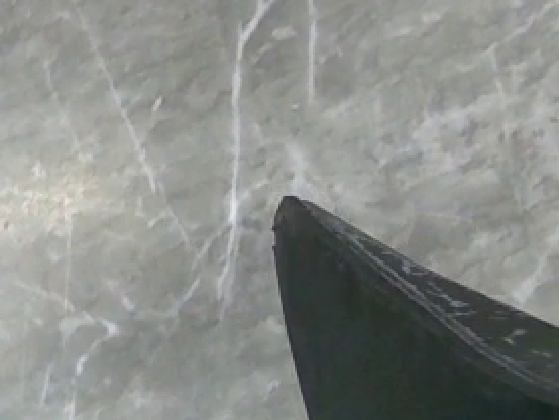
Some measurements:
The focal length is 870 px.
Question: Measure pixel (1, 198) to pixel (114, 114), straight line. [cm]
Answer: 5.8

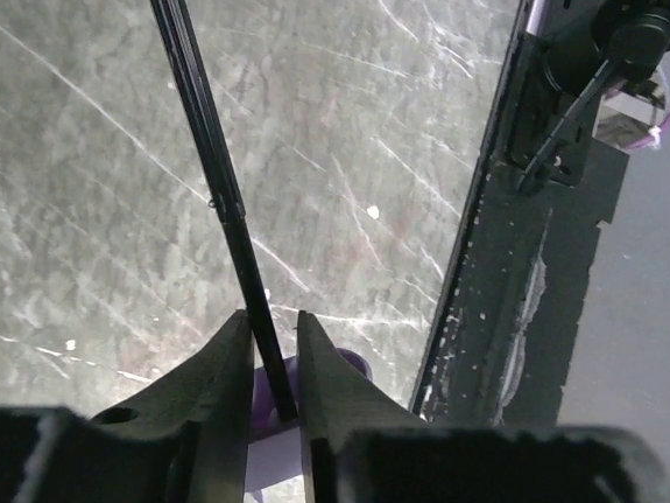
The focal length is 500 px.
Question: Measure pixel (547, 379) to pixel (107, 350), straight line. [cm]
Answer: 34.6

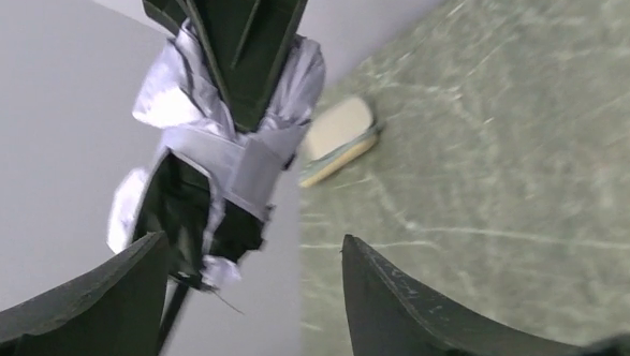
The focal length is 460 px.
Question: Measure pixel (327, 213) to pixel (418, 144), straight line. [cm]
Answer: 22.4

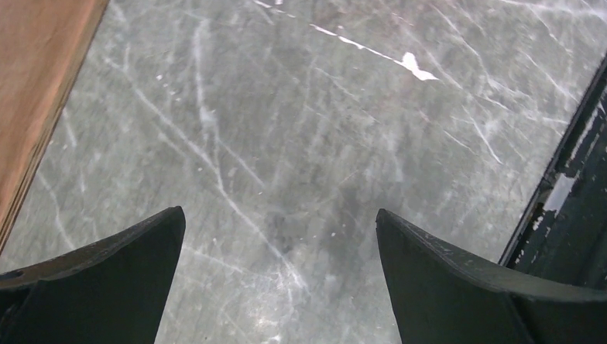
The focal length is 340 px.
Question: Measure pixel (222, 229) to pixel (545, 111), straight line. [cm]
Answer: 27.2

